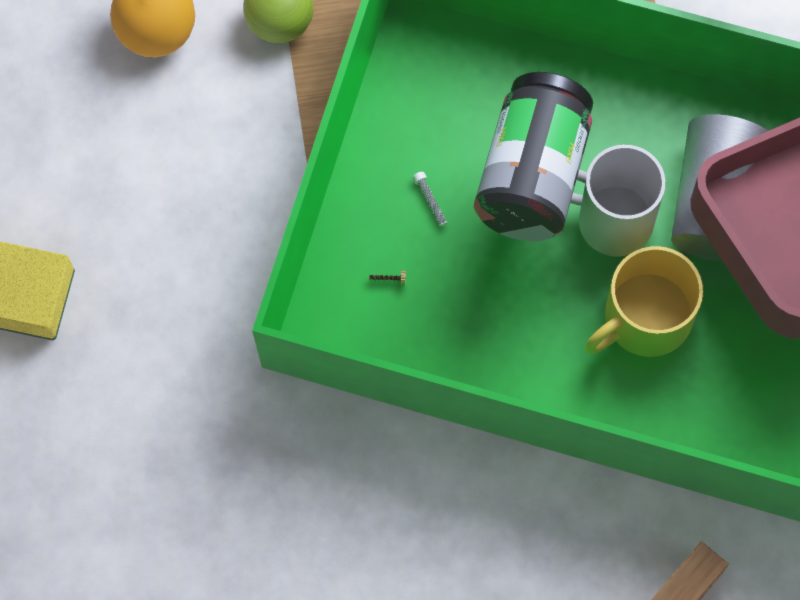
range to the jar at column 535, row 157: 6.4 ft.
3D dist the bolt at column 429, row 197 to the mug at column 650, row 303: 0.8 ft.
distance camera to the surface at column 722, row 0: 7.2 ft.
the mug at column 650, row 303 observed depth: 6.9 ft.
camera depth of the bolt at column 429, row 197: 7.0 ft.
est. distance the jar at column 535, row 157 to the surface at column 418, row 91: 0.8 ft.
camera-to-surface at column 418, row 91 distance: 7.1 ft.
